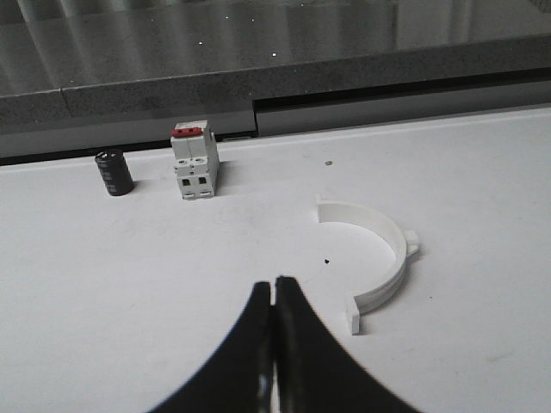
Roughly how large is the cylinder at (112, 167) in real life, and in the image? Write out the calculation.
Physical size ≈ 5.3 cm
Endpoints: (106, 150), (123, 194)
Apparent size = √((123 - 106)² + (194 - 150)²) = 47 px
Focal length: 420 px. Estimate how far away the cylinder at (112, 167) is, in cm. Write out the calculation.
Depth = focal length · physical size / apparent size = 420 · 5.3 / 47 = 47.4 cm
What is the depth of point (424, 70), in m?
0.511
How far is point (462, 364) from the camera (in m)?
0.267
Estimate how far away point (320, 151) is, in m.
0.523
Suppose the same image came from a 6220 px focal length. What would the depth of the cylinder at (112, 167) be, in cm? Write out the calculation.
Depth = focal length · physical size / apparent size = 6220 · 5.3 / 47 = 701.4 cm
